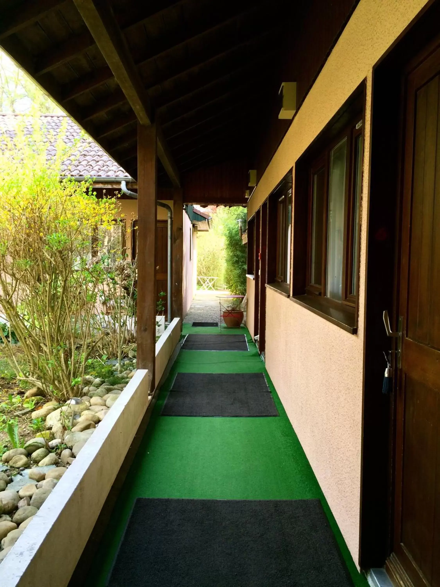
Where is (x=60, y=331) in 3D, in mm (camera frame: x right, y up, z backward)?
(-1480, -352, -3842)

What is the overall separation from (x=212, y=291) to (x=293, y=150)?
15.5 metres

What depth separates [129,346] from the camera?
211 inches

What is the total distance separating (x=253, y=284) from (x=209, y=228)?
10329mm

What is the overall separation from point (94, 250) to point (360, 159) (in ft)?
12.1

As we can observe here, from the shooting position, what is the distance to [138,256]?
13.2 ft

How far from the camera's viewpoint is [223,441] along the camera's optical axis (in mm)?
3305

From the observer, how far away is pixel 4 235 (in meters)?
3.66

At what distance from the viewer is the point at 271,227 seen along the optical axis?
5.30 metres

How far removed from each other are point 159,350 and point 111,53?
10.3ft

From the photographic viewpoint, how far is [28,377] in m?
3.85

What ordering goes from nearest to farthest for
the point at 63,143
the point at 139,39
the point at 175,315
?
the point at 139,39
the point at 63,143
the point at 175,315

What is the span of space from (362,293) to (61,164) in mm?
6926

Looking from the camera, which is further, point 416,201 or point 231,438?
point 231,438

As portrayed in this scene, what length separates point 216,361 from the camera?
5.89 m

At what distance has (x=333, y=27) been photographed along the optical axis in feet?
7.55

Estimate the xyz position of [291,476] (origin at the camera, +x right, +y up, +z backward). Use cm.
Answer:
(47, -122, -277)

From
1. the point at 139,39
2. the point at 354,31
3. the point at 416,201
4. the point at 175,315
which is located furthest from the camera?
the point at 175,315

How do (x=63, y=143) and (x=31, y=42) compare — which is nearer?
(x=31, y=42)

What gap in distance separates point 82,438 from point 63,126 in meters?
4.14

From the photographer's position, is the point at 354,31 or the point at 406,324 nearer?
the point at 406,324

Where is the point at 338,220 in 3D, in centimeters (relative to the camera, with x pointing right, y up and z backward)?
(78, 48, -274)

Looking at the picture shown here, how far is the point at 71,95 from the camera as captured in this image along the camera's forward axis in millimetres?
3443
